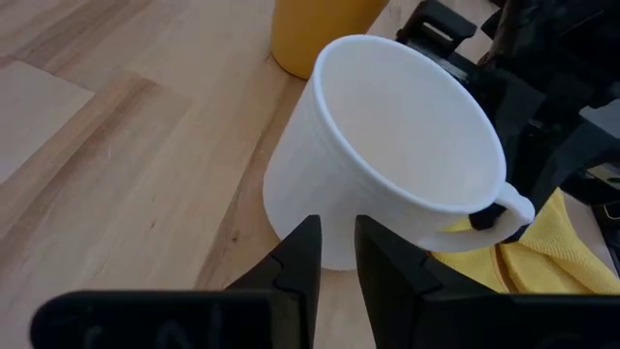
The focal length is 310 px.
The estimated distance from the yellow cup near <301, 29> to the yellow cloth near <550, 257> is 24 cm.
